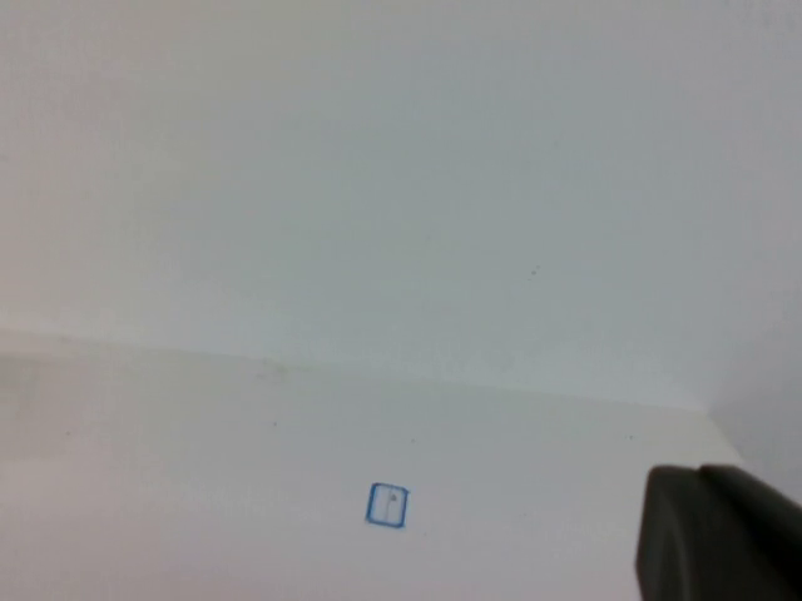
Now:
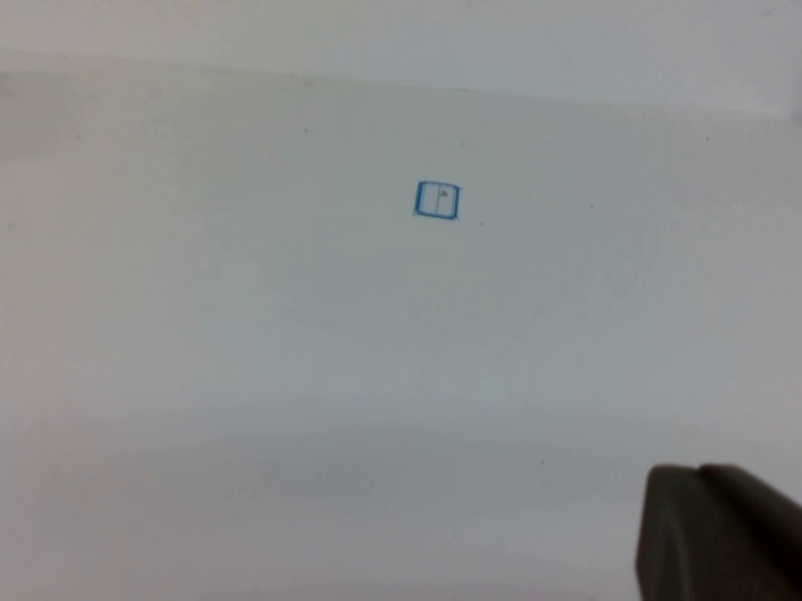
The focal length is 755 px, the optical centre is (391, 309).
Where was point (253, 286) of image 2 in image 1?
out of view
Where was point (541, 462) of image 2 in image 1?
out of view
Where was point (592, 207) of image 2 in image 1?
[521, 513]
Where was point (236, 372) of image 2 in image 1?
out of view
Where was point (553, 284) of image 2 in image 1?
out of view
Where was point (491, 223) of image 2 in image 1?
[433, 531]
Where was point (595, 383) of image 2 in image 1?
out of view
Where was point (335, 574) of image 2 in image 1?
out of view
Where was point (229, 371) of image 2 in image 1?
out of view
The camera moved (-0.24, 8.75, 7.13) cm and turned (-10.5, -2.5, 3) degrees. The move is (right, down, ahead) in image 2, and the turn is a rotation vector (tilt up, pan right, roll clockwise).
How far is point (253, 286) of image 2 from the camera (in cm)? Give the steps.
In image 1: out of view, so can't triangulate
Depth by eye ~ 32.3 cm
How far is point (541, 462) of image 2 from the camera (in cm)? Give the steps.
In image 1: out of view, so can't triangulate
Depth by eye ~ 27.5 cm
